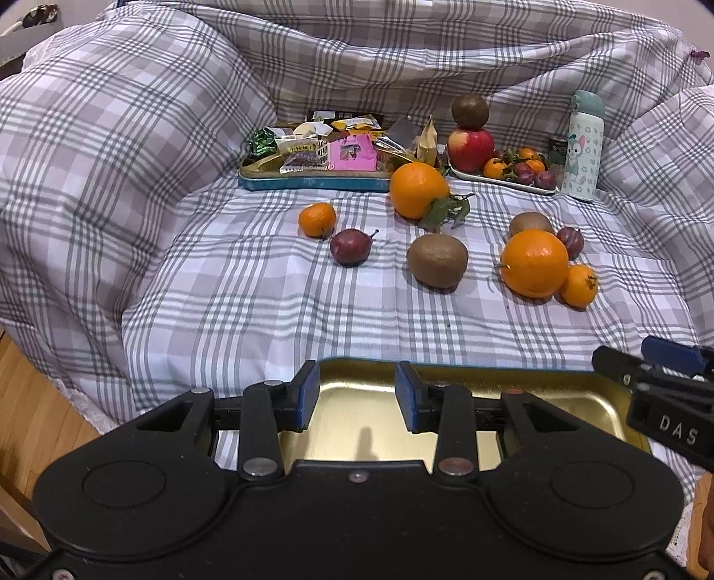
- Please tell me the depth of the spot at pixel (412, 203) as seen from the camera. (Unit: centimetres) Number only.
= 36.6
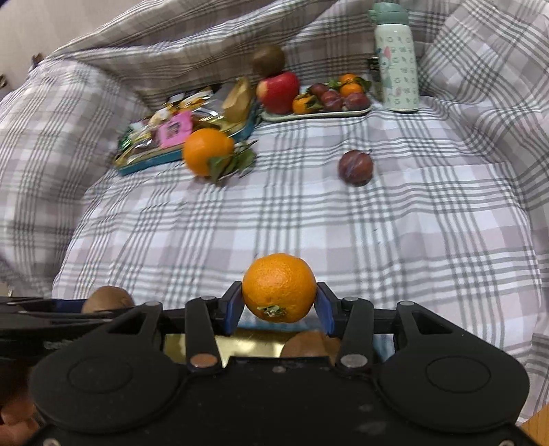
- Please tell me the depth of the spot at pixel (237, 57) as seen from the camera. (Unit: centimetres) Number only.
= 44.1
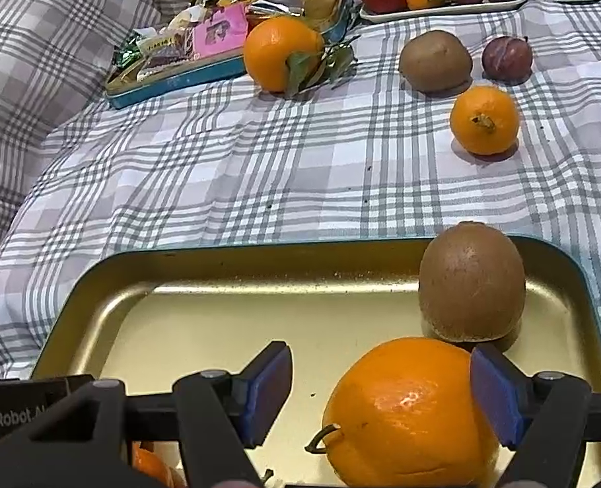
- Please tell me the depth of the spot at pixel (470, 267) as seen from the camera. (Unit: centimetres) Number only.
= 21.4
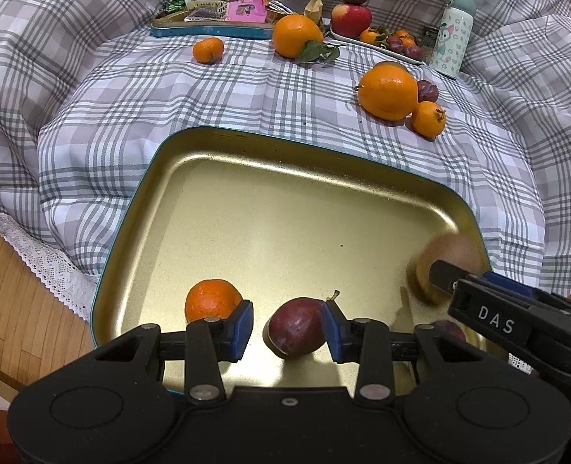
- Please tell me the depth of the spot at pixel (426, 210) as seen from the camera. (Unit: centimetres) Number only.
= 27.4
